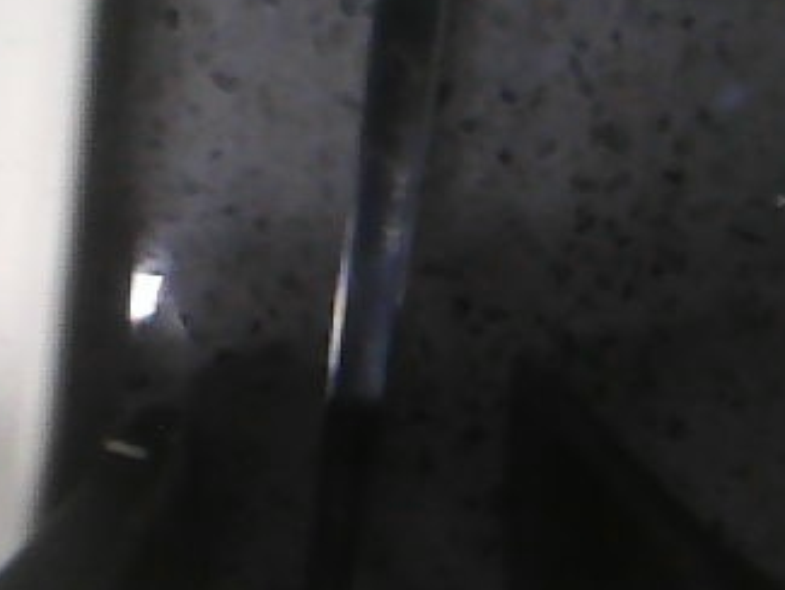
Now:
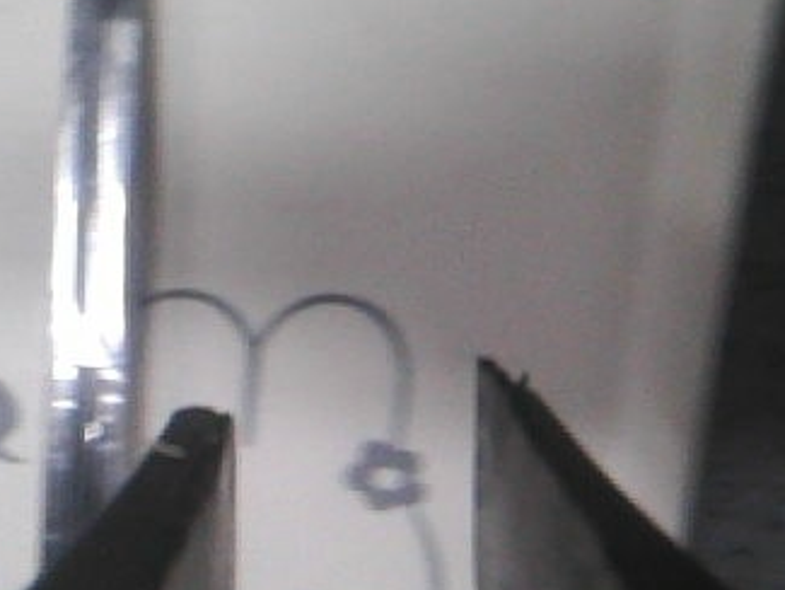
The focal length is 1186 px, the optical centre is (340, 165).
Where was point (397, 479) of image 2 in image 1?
out of view
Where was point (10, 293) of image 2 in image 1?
out of view
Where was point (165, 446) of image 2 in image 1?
on the gripper
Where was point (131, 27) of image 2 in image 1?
out of view
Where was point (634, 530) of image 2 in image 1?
on the gripper
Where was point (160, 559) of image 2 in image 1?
on the gripper
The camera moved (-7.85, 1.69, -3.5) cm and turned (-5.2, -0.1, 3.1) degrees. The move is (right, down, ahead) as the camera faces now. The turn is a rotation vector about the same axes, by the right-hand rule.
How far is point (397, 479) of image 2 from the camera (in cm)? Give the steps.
In image 1: out of view, so can't triangulate
Estimated depth ≈ 17.6 cm
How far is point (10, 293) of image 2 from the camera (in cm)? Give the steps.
In image 1: out of view, so can't triangulate
Estimated depth ≈ 17.3 cm
